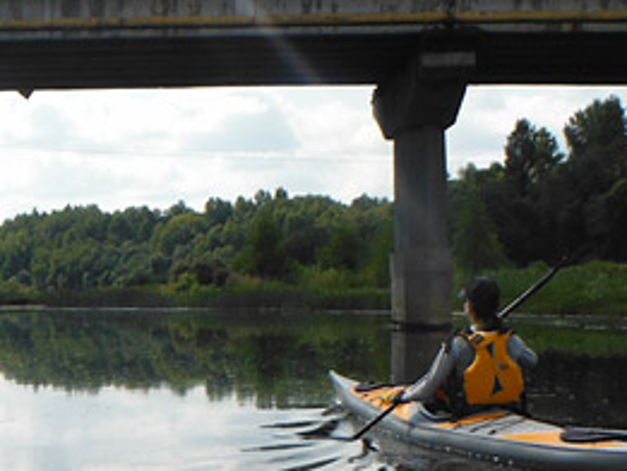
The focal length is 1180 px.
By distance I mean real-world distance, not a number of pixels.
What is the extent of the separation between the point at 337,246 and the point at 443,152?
3845 centimetres

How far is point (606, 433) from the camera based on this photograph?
25.1ft

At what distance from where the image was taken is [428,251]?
27.3m

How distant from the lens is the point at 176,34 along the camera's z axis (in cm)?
2444

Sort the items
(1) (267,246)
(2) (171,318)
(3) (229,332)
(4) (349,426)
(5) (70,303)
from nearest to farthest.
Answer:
(4) (349,426) → (3) (229,332) → (2) (171,318) → (5) (70,303) → (1) (267,246)

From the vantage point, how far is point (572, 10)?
24.9 metres

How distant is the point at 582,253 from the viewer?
12161mm

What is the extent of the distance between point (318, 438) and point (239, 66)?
62.2ft

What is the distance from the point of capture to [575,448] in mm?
7571

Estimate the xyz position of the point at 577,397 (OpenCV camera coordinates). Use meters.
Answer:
(2.82, 1.76, 13.01)

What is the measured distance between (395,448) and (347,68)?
19.7 metres

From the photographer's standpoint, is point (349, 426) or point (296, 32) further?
point (296, 32)

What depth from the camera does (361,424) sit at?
33.3ft

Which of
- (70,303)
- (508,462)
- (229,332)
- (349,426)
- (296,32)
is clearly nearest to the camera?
(508,462)

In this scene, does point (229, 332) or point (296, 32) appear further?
point (229, 332)

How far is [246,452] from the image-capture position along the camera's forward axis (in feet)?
28.7

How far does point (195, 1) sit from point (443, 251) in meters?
8.02

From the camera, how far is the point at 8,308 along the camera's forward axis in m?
57.4

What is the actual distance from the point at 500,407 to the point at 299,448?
1.55 m

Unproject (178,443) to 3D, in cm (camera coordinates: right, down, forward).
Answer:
(-107, 164, 919)

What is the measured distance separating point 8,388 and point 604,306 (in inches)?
1110

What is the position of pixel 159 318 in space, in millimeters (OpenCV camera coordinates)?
(-5491, 2950, 41552)

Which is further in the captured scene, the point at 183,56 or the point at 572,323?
the point at 572,323
